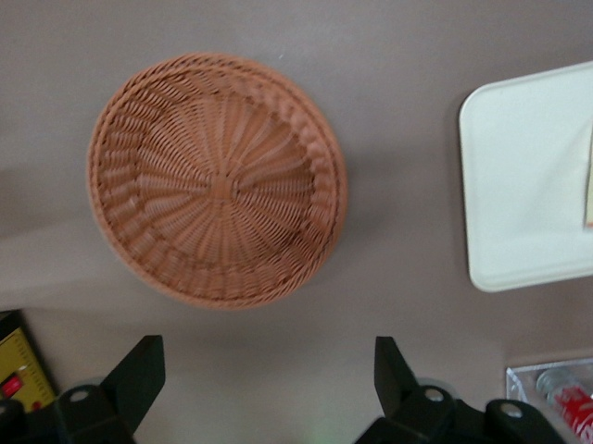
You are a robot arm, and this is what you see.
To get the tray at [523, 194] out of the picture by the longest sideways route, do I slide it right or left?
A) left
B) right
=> A
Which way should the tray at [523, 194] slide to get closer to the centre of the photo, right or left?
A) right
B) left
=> B
